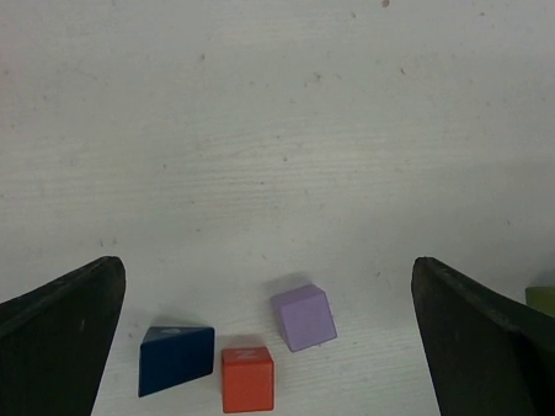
In standard pixel coordinates, does the dark blue wedge have a larger x-coordinate than the lilac cube at (303,316)? No
Suppose the lilac cube at (303,316) stays put and the dark blue wedge gets nudged away from it. Seen from the camera, does the dark blue wedge slide right or left? Left
